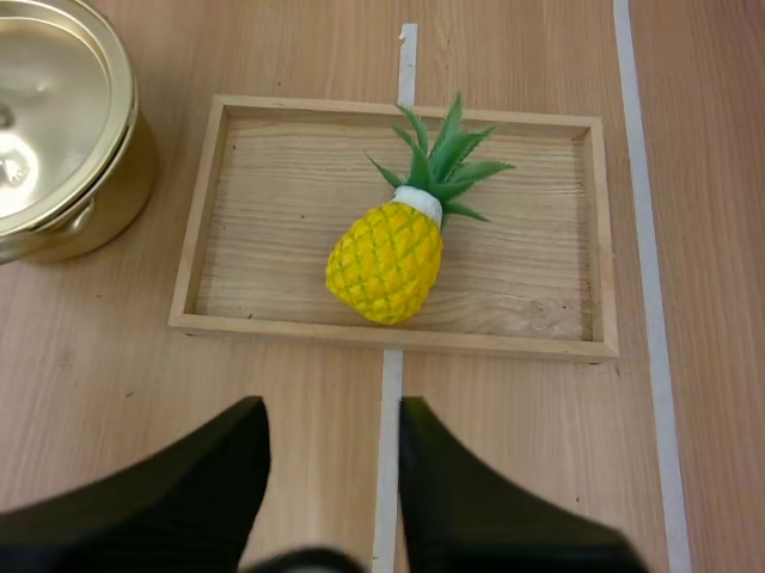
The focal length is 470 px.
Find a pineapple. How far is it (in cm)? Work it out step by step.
Position in the image: (384, 265)
Edge pixels: (359, 312), (460, 130)
Size in pixels = sqrt((460 - 359)**2 + (312 - 130)**2) = 208 px
True size ~ 11.2 cm
Distance = focal length * true size / size in pixels = 470 * 11.2 / 208 = 25.3 cm
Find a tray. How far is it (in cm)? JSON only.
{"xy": [524, 287], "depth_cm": 29.0}
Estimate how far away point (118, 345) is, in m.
0.29
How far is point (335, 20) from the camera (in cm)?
35.5
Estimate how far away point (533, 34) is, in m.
0.35
